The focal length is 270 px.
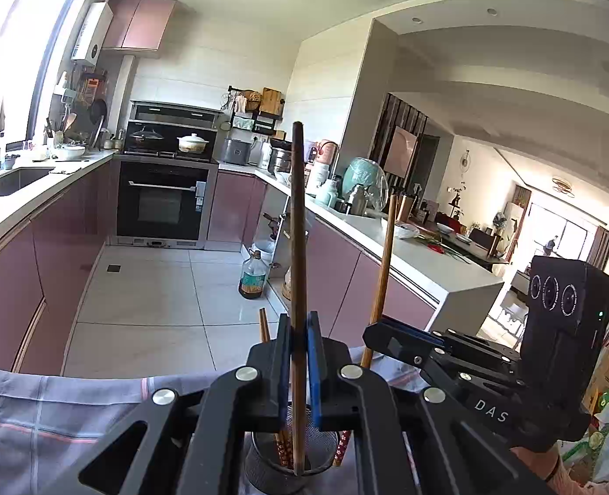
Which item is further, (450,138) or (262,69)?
(450,138)

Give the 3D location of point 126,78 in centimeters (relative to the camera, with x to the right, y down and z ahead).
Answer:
(-164.1, -158.3, 172.1)

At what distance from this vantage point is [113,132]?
1869mm

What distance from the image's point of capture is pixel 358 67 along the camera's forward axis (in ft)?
5.180

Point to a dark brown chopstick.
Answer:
(298, 230)

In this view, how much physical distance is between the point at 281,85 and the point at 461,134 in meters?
3.257

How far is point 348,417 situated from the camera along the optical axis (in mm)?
65

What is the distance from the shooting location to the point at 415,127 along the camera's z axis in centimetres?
362.6

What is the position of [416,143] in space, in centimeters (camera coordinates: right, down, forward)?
(174.7, -161.6, 370.7)

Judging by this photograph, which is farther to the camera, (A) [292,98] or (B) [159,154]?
(A) [292,98]

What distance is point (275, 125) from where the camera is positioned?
2651 mm

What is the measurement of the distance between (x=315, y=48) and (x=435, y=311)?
2532mm

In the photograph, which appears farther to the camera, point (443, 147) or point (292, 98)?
point (443, 147)

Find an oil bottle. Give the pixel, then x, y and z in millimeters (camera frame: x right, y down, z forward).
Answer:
[252,276], at (-354, 200, 1815)

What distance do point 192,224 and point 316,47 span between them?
205.1 centimetres

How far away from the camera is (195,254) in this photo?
2.241 meters

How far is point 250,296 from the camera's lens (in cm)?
186.3

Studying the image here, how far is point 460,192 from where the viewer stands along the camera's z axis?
441.2 centimetres

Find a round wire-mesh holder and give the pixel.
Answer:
(266, 478)

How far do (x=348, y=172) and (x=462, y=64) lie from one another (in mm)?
1774
